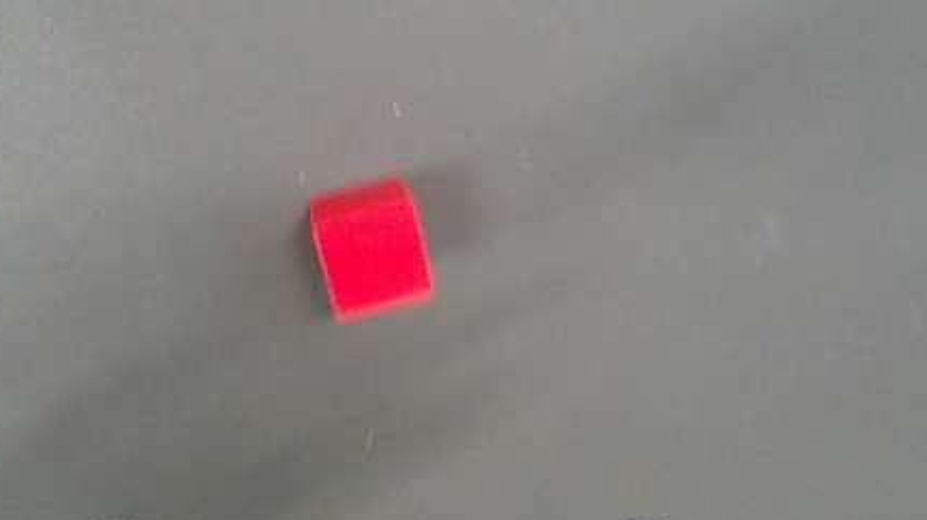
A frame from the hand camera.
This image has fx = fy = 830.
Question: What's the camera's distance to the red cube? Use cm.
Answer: Around 27.9 centimetres.

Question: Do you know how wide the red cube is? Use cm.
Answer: It measures about 3.5 centimetres.

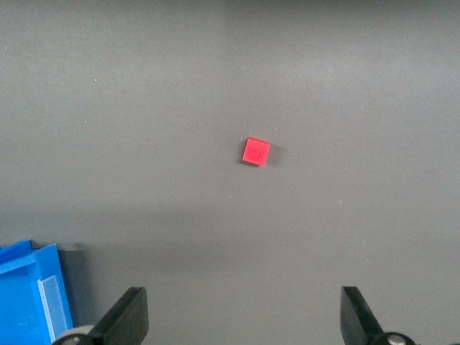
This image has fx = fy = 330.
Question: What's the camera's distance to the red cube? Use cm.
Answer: Around 54.1 centimetres.

